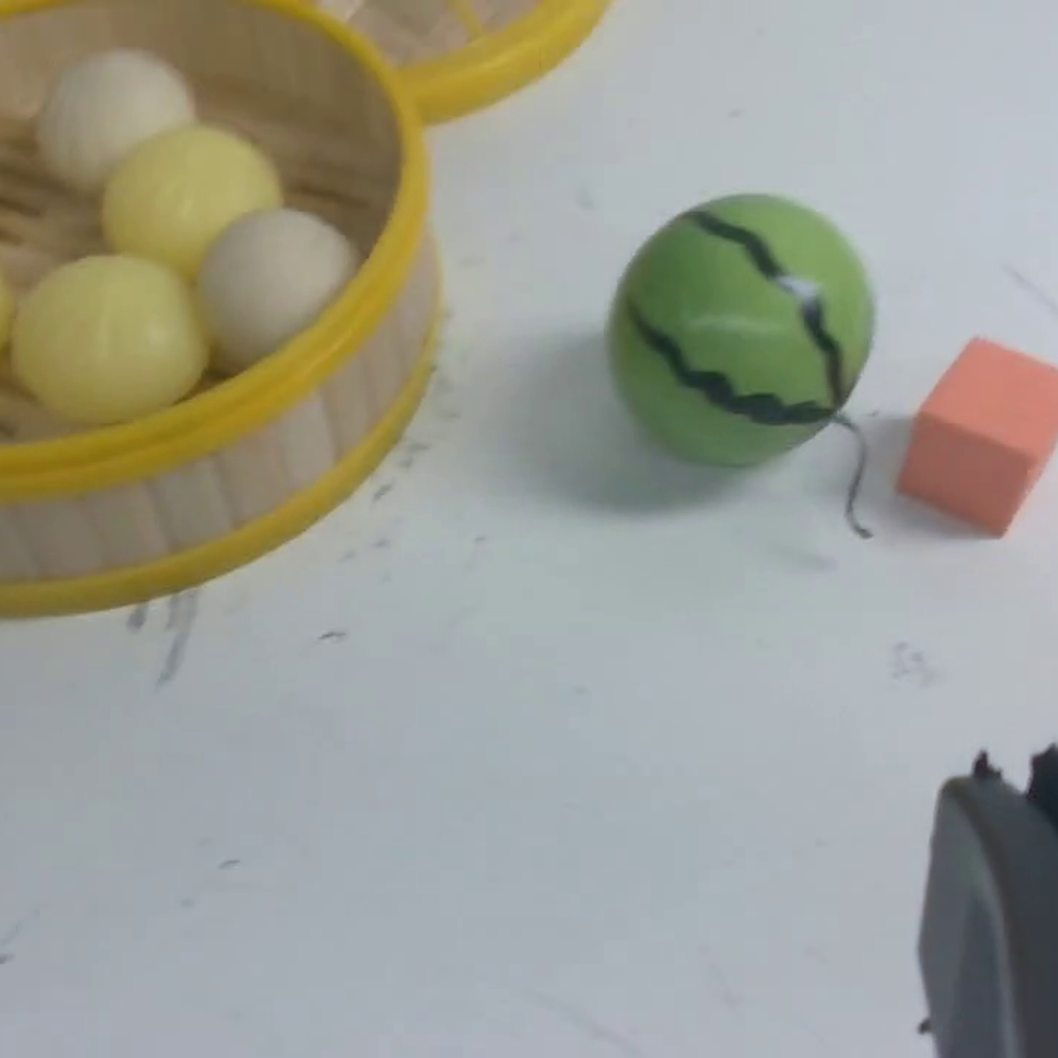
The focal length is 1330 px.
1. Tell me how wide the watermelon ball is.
7.4 centimetres.
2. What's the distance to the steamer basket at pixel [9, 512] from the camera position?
36.1 centimetres.
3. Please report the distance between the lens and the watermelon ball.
35.6 centimetres.
